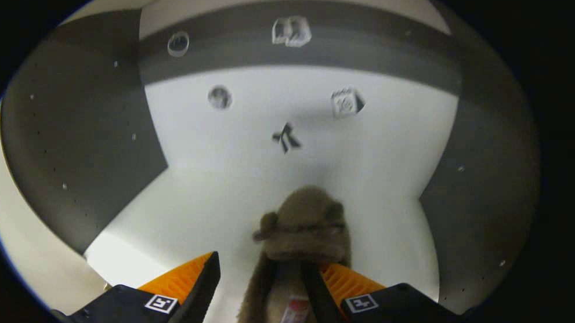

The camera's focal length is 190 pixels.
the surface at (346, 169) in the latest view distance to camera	27.1 cm
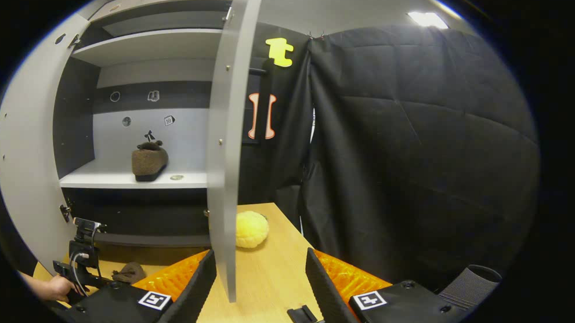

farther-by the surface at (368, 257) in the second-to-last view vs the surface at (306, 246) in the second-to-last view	6.6 cm
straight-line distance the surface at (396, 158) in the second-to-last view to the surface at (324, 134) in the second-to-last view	11.7 cm
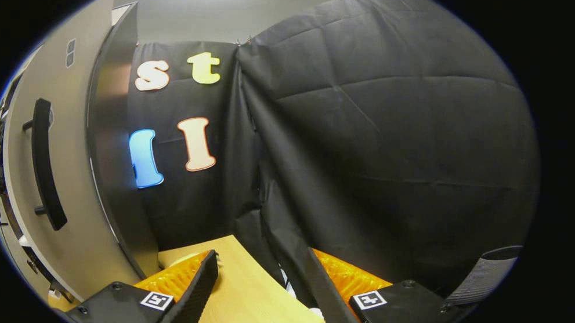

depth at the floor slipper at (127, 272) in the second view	25.4 cm
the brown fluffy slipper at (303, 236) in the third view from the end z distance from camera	12.4 cm
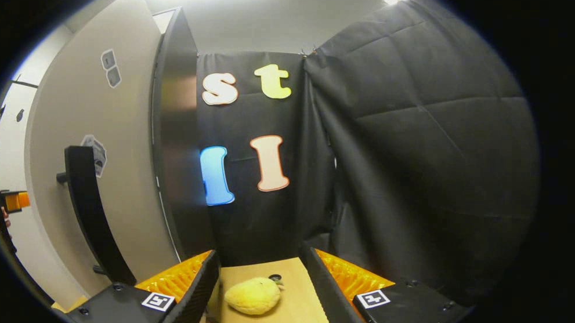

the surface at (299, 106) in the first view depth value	23.2 cm
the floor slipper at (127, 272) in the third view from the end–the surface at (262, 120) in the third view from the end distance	100.2 cm
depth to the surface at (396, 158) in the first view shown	24.4 cm
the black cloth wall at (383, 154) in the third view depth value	53.3 cm
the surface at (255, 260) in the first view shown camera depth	17.8 cm
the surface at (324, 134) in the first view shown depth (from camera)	24.9 cm
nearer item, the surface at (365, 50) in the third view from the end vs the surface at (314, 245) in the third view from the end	the surface at (365, 50) in the third view from the end
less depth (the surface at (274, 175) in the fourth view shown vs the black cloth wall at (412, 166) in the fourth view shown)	the black cloth wall at (412, 166) in the fourth view shown
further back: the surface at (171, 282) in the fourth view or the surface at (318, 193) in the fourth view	the surface at (318, 193) in the fourth view
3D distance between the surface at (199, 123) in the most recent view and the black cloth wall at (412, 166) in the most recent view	89.1 cm
